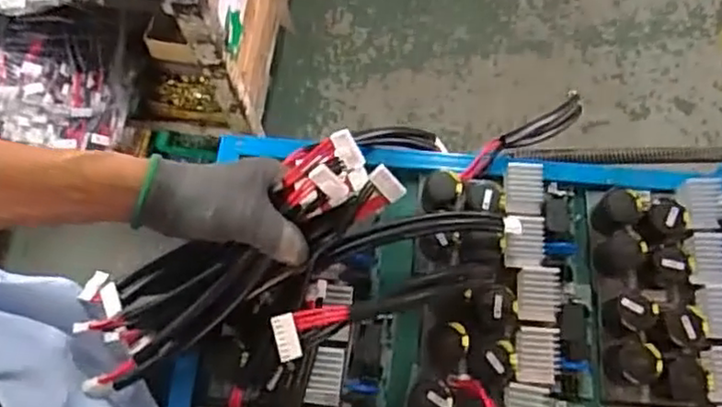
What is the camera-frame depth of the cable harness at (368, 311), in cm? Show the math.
Opposite edges: (273, 341), (494, 275)
Real size across the line of sight ≈ 17.4 cm
Apparent size = sqrt((494 - 273)^2 + (341 - 275)^2) = 231 px
Focal length ≈ 660 px
Distance from the camera = focal length * real size / apparent size = 660 * 17.4 / 231 = 49.7 cm
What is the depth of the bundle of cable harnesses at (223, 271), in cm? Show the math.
Opposite edges: (84, 389), (400, 183)
Real size across the line of sight ≈ 30.3 cm
Apparent size = sqrt((400 - 84)^2 + (389 - 183)^2) = 377 px
Distance from the camera = focal length * real size / apparent size = 660 * 30.3 / 377 = 53.0 cm
